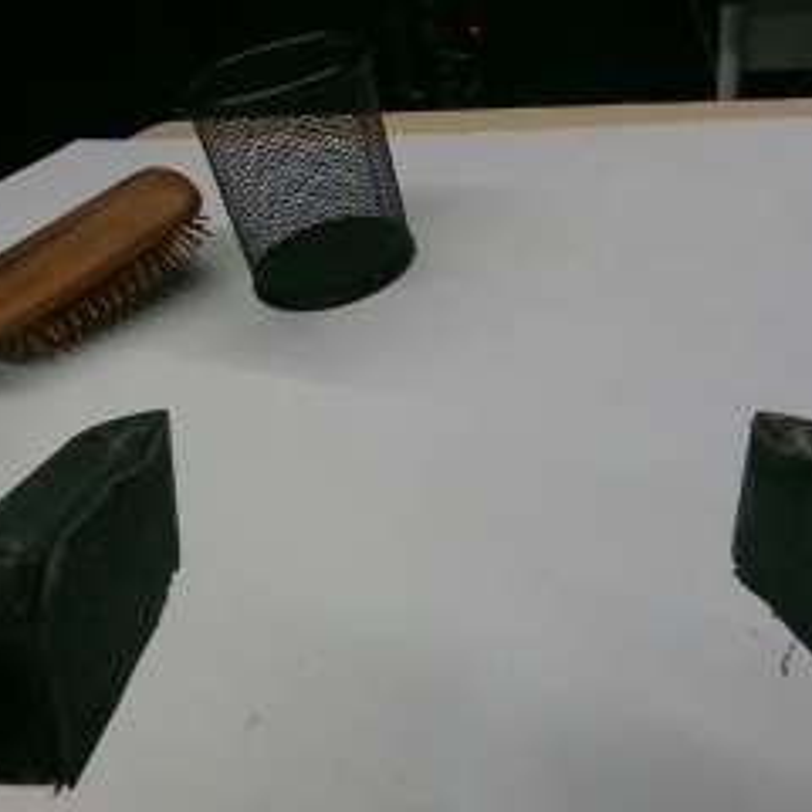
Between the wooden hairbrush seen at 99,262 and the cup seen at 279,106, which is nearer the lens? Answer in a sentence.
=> That's the cup.
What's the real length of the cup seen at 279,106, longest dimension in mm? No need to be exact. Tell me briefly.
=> Around 125 mm long.
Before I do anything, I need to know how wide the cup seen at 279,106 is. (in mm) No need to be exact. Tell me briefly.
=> 75 mm, roughly.
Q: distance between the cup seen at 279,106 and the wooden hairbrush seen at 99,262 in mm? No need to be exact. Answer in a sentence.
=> I'd say 124 mm.
